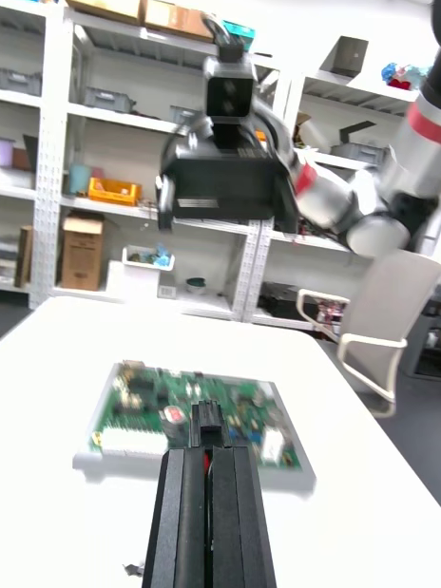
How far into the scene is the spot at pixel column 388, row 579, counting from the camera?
about 0.36 metres
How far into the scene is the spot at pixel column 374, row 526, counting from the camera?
about 0.42 metres
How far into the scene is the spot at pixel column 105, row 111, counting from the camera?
about 2.21 metres
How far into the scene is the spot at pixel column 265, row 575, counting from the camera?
about 0.07 metres
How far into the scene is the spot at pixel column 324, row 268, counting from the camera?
about 2.94 metres
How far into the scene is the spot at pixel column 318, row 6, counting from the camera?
about 2.58 metres
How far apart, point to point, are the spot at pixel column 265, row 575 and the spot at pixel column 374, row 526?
about 0.43 metres
